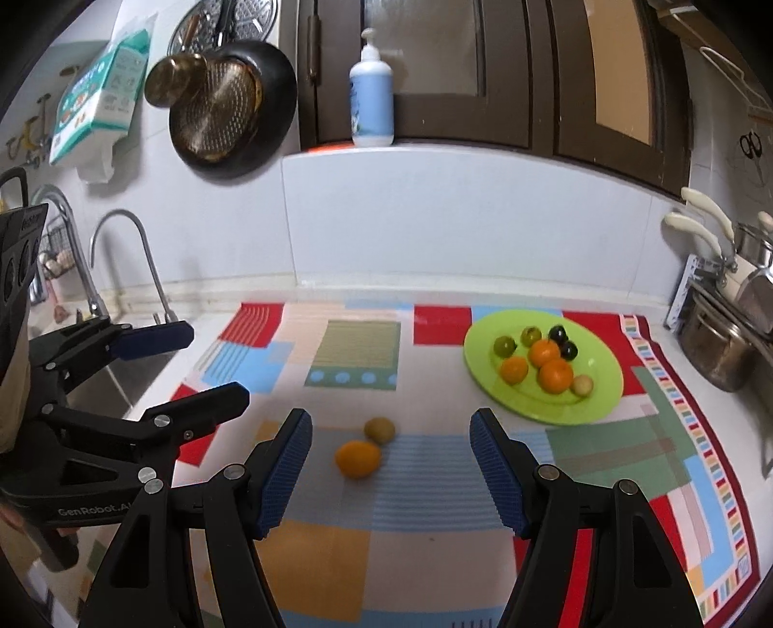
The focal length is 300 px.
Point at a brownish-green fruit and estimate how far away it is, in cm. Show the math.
Location: (379, 429)
Endpoints: (366, 437), (394, 423)
Apparent size = √((394 - 366)² + (437 - 423)²) = 31 px
True size ≈ 2.7 cm
Depth = focal length × true size / apparent size = 300 × 2.7 / 31 = 26.1 cm
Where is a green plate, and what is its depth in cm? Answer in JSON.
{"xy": [603, 386], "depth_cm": 28.6}
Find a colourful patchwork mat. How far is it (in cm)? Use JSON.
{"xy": [337, 348], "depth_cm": 38.3}
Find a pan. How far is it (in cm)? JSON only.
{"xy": [232, 101], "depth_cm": 25.3}
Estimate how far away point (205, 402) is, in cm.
10.9
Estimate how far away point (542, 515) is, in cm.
6.1
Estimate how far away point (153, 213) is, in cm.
38.4
